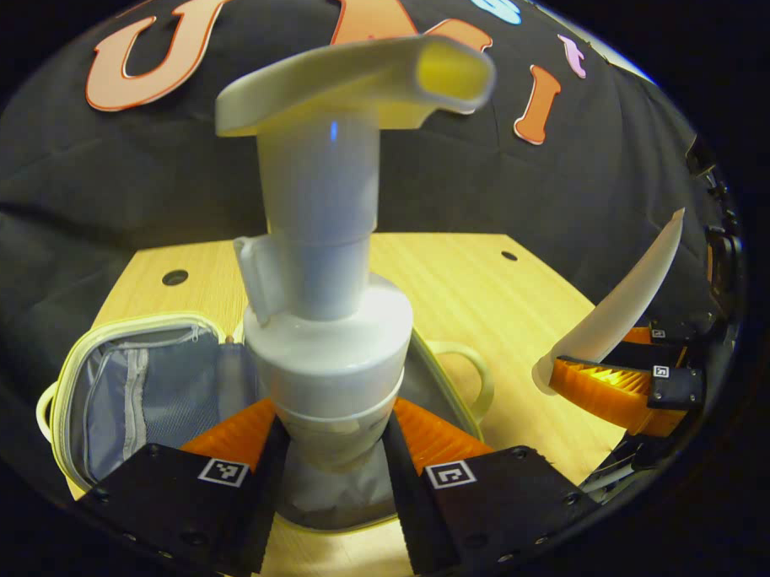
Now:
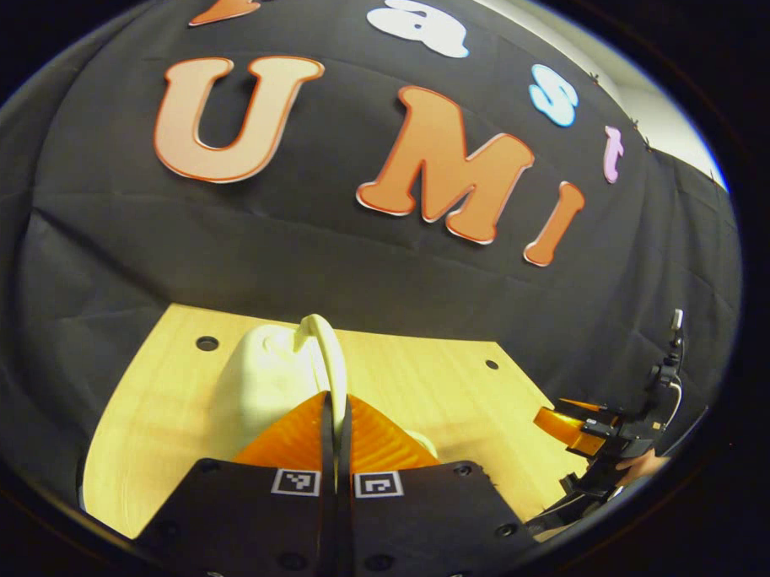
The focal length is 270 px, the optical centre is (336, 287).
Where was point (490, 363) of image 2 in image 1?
[507, 255]
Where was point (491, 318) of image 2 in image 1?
[494, 198]
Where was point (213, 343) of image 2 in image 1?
[182, 276]
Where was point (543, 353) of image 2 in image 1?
[556, 249]
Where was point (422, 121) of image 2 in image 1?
[360, 9]
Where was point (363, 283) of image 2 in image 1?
hidden
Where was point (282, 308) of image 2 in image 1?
[255, 220]
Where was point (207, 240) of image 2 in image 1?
[154, 163]
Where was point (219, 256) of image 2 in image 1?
[170, 176]
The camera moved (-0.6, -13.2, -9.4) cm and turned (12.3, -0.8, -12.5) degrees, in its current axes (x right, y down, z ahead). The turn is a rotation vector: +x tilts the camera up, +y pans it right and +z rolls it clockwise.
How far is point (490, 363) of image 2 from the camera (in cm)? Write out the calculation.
In image 1: (507, 255)
Lens distortion: too large to triangulate
Depth ≈ 78.5 cm
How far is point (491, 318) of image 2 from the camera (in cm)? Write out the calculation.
In image 1: (494, 198)
Lens distortion: too large to triangulate
Depth ≈ 74.5 cm
